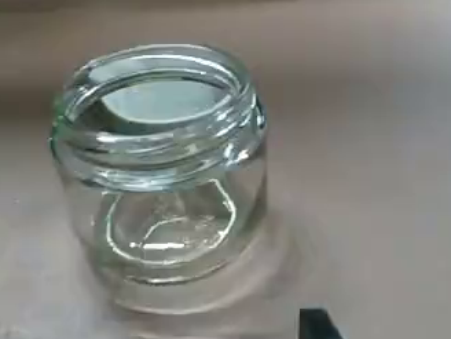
the jar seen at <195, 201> lateral position vs fingertips (inches; count right as positive):
+0.7
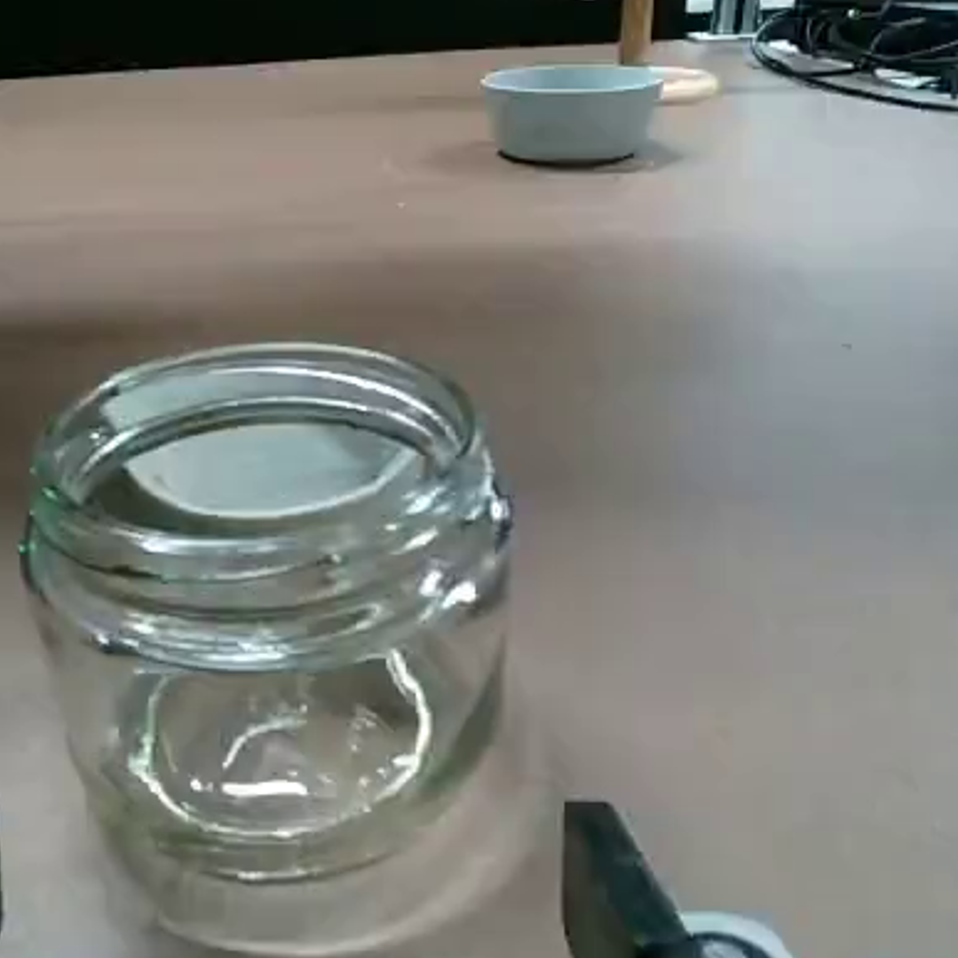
the jar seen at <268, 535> lateral position vs fingertips (inches; use signs: + is right):
-0.2
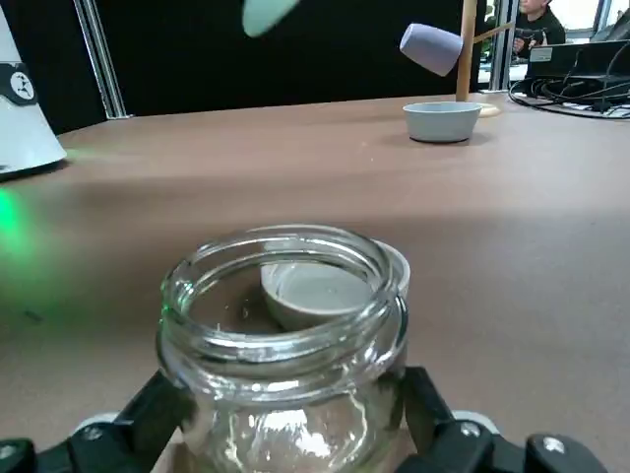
the jar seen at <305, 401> lateral position vs fingertips (inches; count right as positive):
+0.2
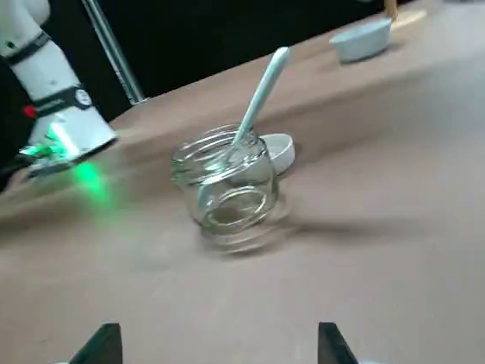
the spoon seen at <280, 56> lateral position vs fingertips (inches; count right as positive):
+1.4
